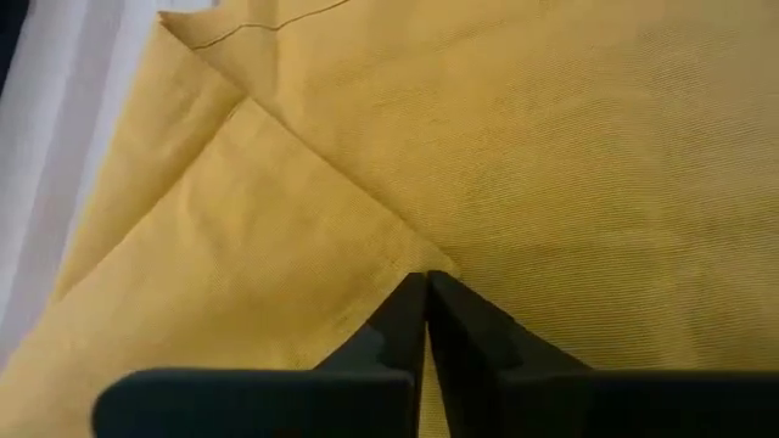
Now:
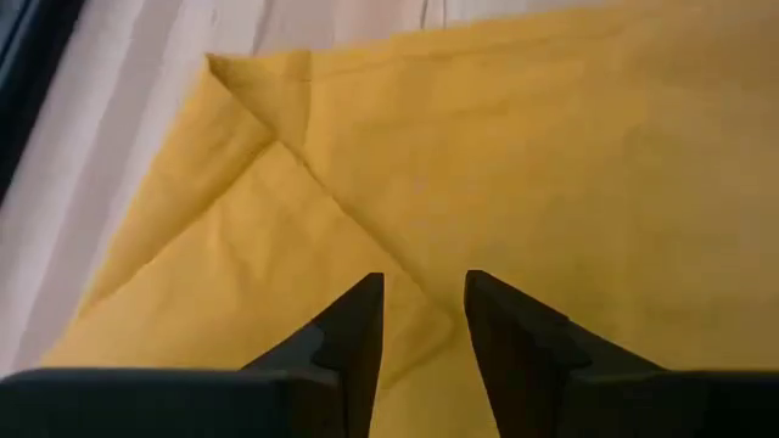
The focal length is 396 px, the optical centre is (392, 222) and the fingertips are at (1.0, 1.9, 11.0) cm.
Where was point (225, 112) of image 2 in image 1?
[186, 72]
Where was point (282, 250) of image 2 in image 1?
[262, 213]
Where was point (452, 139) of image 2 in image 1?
[438, 70]
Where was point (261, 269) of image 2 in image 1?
[239, 237]
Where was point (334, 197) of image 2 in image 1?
[314, 150]
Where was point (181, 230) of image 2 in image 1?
[151, 207]
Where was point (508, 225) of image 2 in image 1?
[509, 156]
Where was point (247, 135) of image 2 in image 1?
[212, 96]
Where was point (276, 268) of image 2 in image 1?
[256, 233]
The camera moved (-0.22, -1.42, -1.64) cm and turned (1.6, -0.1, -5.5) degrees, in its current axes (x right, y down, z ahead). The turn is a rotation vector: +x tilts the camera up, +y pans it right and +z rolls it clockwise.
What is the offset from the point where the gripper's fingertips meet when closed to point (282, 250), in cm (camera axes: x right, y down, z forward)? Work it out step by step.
Match in image 1: (262, 213)
Lens distortion: small
Without the rotation = (262, 213) rotated by (-1.6, 0.1, 5.5) degrees = (264, 212)
Disparity in y = 212 - 250 = -38 px
Pixels from centre = 212 - 222 = -10 px
Depth = (focal length * move down - pixels from centre * move ahead) / disparity = (396 * (-1.42) - (-10) * (-1.64)) / (-38) = (-562.32 - 16.4) / (-38) = -578.72 / (-38) = 15.2 cm
Right of the camera = (x - centre x) * depth / focal length = (282 - 392) * 15.2 / 396 = -4.2 cm
Down from the camera = (y - centre y) * depth / focal length = (250 - 222) * 15.2 / 396 = 1.1 cm
Offset = (right, down, depth) - fingertips = (-4.2, 1.1, 15.2) - (1.0, 1.9, 11.0) = (-5.2, -0.8, 4.2) cm
Between the fingers? no
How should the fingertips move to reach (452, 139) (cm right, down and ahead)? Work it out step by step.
Match in image 1: (438, 70)
Lens distortion: small
Without the rotation = (438, 70) rotated by (-1.6, 0.1, 5.5) degrees = (452, 88)
Disparity in y = 88 - 139 = -51 px
Pixels from centre = 88 - 222 = -134 px
Depth = (focal length * move down - pixels from centre * move ahead) / disparity = (396 * (-1.42) - (-134) * (-1.64)) / (-51) = (-562.32 - 219.76) / (-51) = -782.08 / (-51) = 15.3 cm
Right of the camera = (x - centre x) * depth / focal length = (452 - 392) * 15.3 / 396 = 2.3 cm
Down from the camera = (y - centre y) * depth / focal length = (139 - 222) * 15.3 / 396 = -3.2 cm
Offset = (right, down, depth) - fingertips = (2.3, -3.2, 15.3) - (1.0, 1.9, 11.0) = (1.3, -5.1, 4.3) cm
Between the fingers? no
